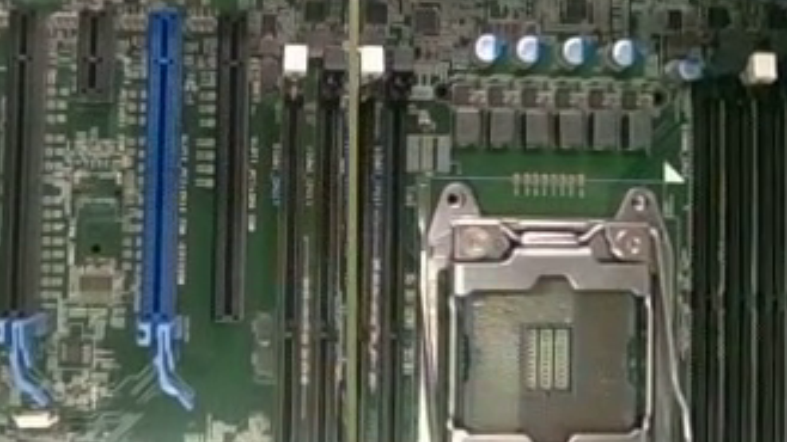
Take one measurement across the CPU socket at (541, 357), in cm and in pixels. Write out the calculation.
Physical span ≈ 7.6 cm
Endpoints: (425, 356), (679, 360)
Span in pixels = sqrt((679 - 425)^2 + (360 - 356)^2) = 254 px
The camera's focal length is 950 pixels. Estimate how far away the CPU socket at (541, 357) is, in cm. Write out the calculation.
Depth = focal length * physical span / span in pixels = 950 * 7.6 / 254 = 28.4 cm
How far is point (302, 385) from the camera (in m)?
0.278
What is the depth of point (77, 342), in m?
0.278
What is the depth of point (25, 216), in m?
0.278
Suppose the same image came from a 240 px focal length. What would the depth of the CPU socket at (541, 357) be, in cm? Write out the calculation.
Depth = focal length * physical span / span in pixels = 240 * 7.6 / 254 = 7.2 cm
